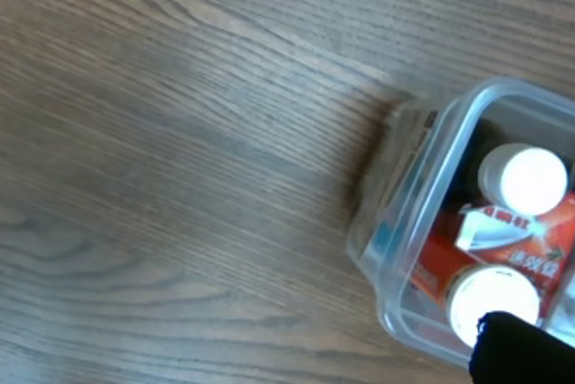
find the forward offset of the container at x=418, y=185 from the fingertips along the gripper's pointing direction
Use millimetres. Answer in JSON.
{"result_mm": 153}
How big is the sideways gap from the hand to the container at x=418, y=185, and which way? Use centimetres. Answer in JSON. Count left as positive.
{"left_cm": -10.0}
